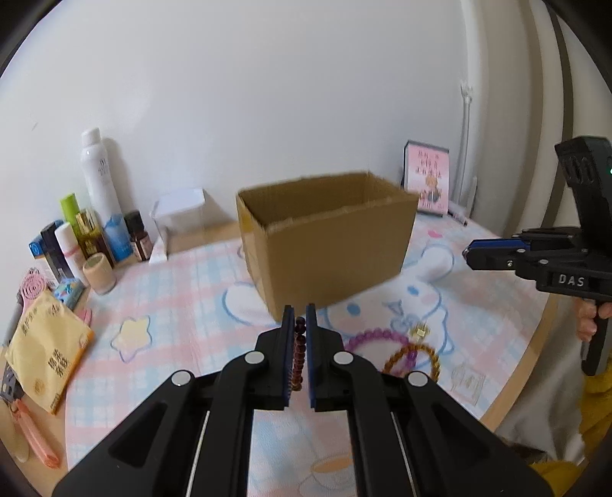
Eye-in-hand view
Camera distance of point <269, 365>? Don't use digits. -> Seventy-six millimetres.
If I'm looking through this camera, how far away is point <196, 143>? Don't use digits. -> Three hundred fifty millimetres.
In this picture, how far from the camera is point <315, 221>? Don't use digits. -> One hundred eighty-four millimetres.
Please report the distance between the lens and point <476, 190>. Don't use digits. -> Five hundred forty-nine millimetres.
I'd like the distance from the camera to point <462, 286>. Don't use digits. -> Two hundred eighty millimetres.
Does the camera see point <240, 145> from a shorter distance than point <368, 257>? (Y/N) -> N.
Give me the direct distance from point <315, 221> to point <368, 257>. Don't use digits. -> Eighty-eight millimetres.
